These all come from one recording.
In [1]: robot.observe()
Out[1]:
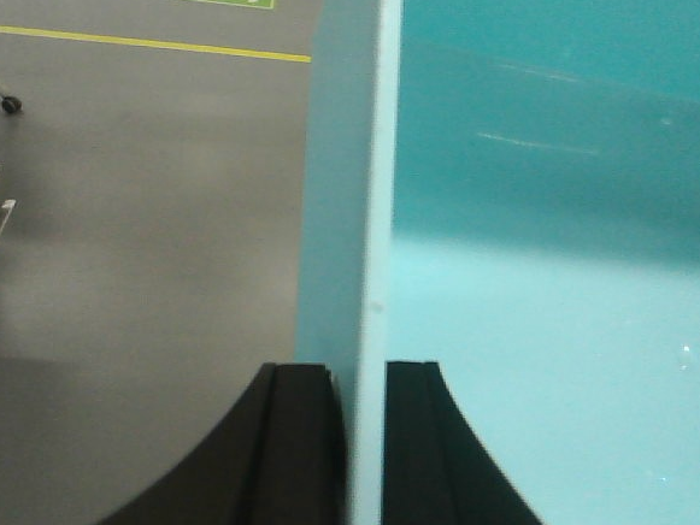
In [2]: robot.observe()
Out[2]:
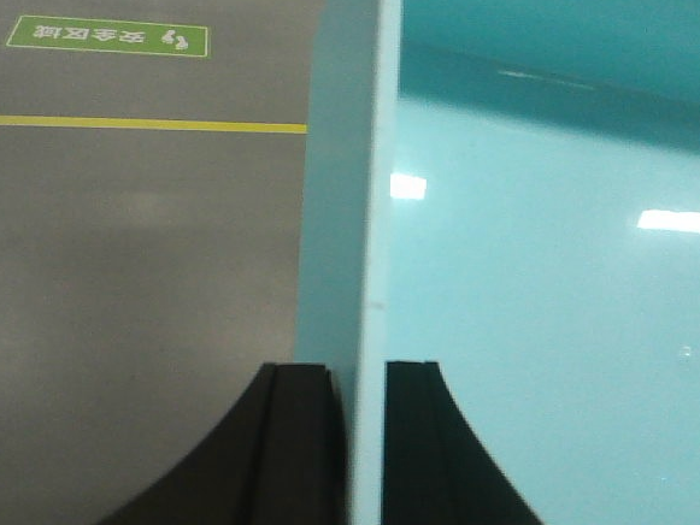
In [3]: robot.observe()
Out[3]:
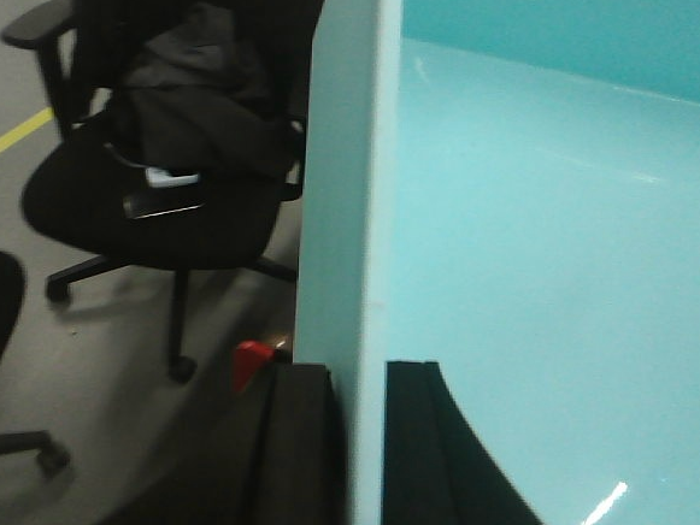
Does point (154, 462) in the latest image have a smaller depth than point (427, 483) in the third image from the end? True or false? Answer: false
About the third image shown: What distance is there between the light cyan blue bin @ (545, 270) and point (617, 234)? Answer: 3 cm
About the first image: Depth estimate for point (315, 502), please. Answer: 8 cm
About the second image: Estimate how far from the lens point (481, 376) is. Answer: 21 cm
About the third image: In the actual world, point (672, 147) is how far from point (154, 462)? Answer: 128 cm
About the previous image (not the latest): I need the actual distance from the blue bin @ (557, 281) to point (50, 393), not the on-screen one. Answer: 133 cm
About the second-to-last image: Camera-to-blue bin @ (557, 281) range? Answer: 22 cm
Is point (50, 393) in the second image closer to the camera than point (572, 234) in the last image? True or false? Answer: false
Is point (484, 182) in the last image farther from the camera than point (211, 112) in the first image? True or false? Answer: false
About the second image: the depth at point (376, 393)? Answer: 9 cm
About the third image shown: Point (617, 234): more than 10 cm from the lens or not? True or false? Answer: true
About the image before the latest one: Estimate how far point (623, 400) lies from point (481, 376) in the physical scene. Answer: 6 cm
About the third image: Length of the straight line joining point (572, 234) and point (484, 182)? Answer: 4 cm
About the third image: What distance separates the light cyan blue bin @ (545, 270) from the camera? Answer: 22 cm
